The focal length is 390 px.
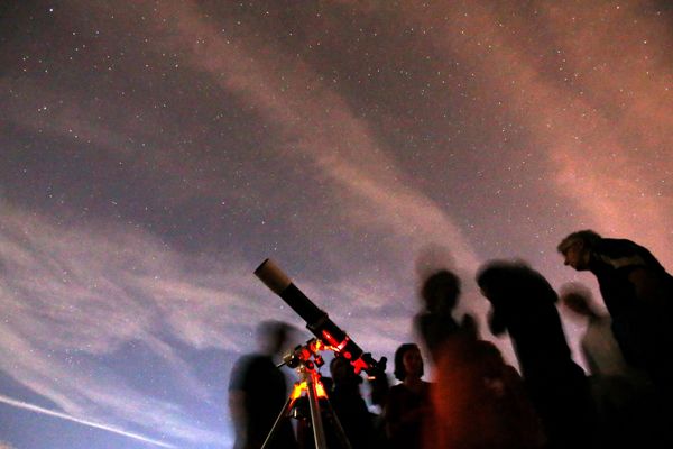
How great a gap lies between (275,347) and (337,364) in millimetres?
725

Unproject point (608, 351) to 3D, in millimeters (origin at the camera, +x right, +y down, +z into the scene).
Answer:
(2114, 989, 3043)

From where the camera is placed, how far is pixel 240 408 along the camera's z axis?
347cm

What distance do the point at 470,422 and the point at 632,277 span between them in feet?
4.65

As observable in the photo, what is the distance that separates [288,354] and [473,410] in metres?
1.35

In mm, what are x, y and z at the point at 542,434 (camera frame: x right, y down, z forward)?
(1349, 1378, 2566)

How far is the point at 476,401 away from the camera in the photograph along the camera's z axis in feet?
8.69

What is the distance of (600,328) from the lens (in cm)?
331

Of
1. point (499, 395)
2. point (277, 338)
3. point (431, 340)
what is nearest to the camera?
point (499, 395)

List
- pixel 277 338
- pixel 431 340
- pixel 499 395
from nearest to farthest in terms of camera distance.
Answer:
pixel 499 395 → pixel 431 340 → pixel 277 338

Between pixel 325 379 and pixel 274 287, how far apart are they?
1.76 metres

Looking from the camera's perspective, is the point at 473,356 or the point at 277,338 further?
the point at 277,338

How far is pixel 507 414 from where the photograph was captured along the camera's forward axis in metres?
2.58

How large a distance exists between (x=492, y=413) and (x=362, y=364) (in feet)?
3.18

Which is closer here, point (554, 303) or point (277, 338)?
point (554, 303)

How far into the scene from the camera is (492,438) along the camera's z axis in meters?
2.49

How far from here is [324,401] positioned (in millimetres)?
2754

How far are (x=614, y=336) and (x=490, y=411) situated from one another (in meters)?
1.13

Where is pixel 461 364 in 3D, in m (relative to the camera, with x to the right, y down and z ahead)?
(0.90, 1.00, 2.80)

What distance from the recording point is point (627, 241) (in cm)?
270

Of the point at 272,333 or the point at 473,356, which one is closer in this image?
the point at 473,356

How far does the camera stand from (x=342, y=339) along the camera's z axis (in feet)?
9.92

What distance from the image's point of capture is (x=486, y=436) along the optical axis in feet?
8.23
